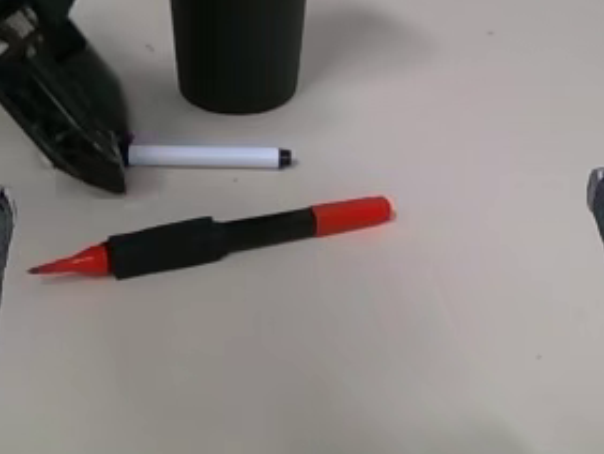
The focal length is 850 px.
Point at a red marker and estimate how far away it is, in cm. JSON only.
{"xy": [200, 240], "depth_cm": 31.2}
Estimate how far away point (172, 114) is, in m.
0.417
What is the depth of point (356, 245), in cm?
31.9
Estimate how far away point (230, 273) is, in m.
0.308
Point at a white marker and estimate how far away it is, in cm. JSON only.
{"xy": [144, 155], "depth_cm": 37.3}
